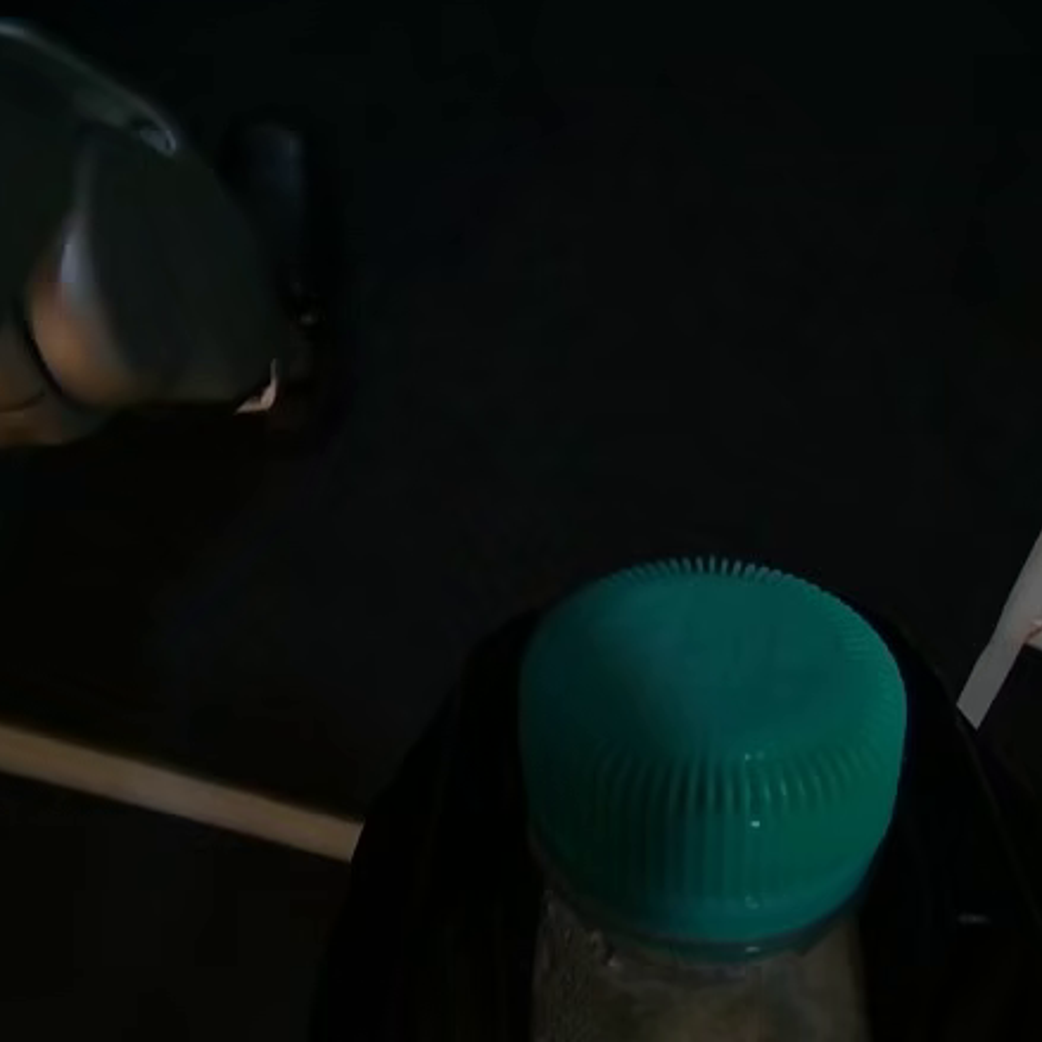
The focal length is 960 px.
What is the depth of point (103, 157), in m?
0.231
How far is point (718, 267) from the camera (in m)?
0.605
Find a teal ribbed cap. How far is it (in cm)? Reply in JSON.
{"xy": [713, 708], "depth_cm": 6.7}
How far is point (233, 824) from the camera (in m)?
0.647
